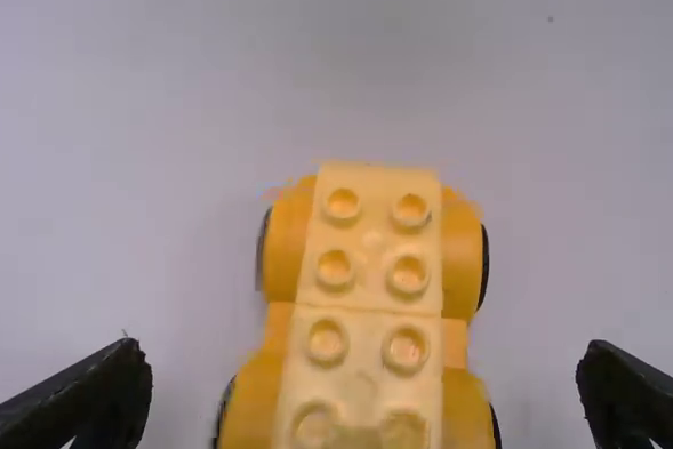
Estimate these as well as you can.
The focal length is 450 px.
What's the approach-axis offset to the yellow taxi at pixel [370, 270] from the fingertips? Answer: 1.3 cm.
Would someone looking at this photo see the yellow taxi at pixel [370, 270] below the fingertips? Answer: No.
